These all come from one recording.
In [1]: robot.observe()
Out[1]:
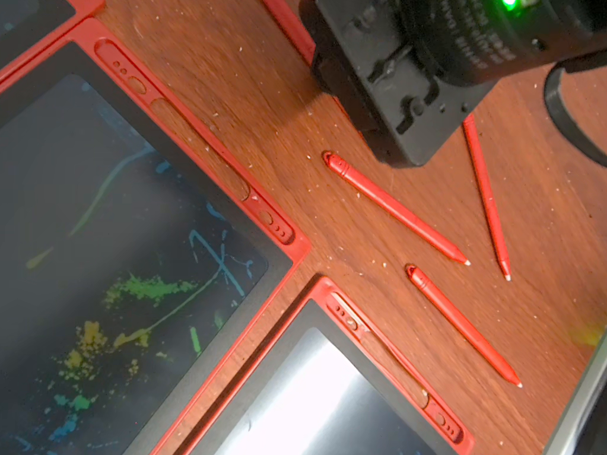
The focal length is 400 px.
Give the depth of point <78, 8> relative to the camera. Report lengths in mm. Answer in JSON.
{"value_mm": 183}
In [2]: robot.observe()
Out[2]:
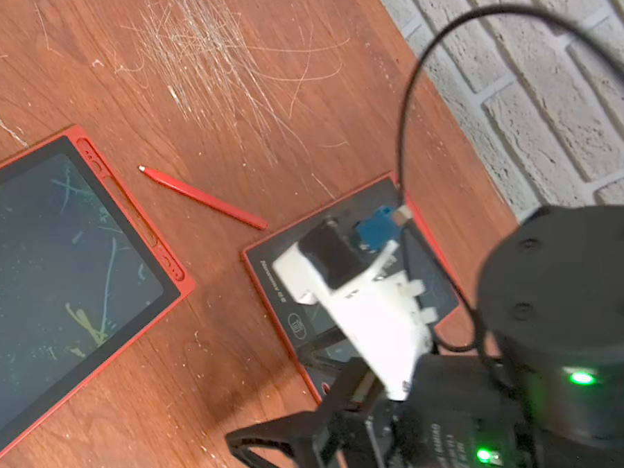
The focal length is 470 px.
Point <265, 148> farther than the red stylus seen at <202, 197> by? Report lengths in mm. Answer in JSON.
{"value_mm": 63}
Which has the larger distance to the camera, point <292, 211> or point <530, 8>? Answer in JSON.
{"value": "point <530, 8>"}
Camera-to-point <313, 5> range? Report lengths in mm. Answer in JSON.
{"value_mm": 544}
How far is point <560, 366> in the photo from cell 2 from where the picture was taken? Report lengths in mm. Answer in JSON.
{"value_mm": 199}
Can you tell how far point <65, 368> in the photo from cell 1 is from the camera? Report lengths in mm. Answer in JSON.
{"value_mm": 165}
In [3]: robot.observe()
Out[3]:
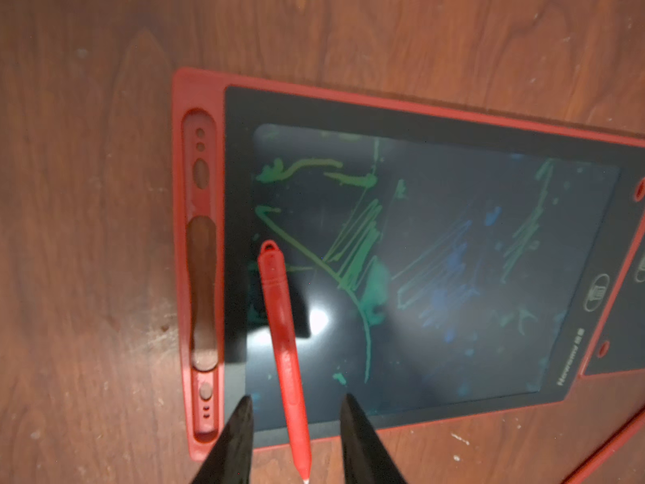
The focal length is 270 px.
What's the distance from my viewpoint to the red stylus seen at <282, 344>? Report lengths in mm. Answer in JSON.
{"value_mm": 99}
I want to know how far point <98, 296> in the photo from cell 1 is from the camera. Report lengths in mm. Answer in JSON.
{"value_mm": 173}
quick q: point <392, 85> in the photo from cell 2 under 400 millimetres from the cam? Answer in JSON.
{"value": false}
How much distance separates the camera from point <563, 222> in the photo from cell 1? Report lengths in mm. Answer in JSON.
{"value_mm": 296}
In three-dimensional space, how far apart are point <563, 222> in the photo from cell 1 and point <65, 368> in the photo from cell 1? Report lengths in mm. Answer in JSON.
{"value_mm": 327}
